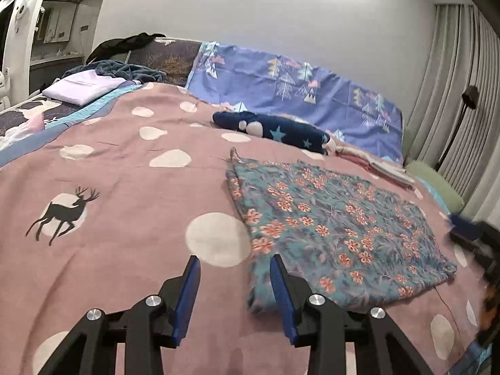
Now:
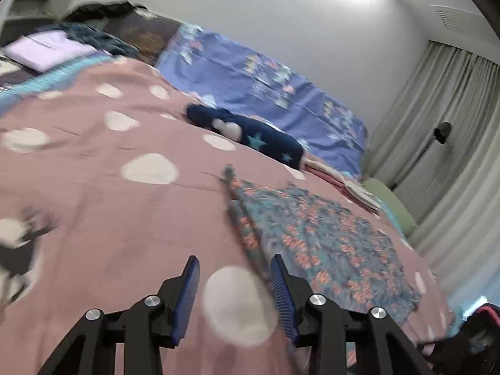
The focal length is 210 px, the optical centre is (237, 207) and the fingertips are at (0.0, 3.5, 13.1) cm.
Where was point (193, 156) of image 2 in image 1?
[207, 147]
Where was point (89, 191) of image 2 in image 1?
[122, 176]
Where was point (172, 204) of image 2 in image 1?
[184, 177]
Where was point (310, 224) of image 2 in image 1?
[311, 188]
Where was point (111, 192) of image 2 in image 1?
[138, 175]
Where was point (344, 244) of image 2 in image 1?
[351, 206]
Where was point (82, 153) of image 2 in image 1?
[119, 156]
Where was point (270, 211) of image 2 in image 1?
[264, 175]
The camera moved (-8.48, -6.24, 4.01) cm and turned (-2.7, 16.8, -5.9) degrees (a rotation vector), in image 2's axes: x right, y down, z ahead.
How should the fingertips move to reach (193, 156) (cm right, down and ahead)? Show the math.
Match in image 1: (207, 147)
Lens distortion: small
Corrected for the turn = (207, 147) rotated by (2.7, -16.8, 5.9) degrees = (146, 124)
Parallax in x = 146 - 193 = -47 px
Pixels from centre = 146 - 237 = -91 px
Depth = (focal length * move right - pixels from centre * move ahead) / parallax = (210 * (-8.48) - (-91) * 4.01) / (-47) = (-1780.8 - (-364.91)) / (-47) = -1415.89 / (-47) = 30.1 cm
Right of the camera: about -6.5 cm
Down from the camera: about -7.6 cm
Offset = (right, down, depth) - fingertips = (-6.5, -7.6, 30.1) - (0.0, 3.5, 13.1) = (-6.5, -11.1, 17.0) cm
Would closing now pinch that exact spot? no
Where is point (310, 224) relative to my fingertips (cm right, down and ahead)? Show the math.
Match in image 1: (311, 188)
Lens distortion: small
Corrected for the turn = (311, 188) rotated by (2.7, -16.8, 5.9) degrees = (249, 184)
Parallax in x = 249 - 310 = -61 px
Pixels from centre = 249 - 237 = 12 px
Depth = (focal length * move right - pixels from centre * move ahead) / parallax = (210 * (-8.48) - 12 * 4.01) / (-61) = (-1780.8 - 48.12) / (-61) = -1828.92 / (-61) = 30.0 cm
Right of the camera: about 10.9 cm
Down from the camera: about 2.5 cm
Offset = (right, down, depth) - fingertips = (10.9, 2.5, 30.0) - (0.0, 3.5, 13.1) = (10.9, -1.0, 16.9) cm
Would closing now pinch that exact spot? no
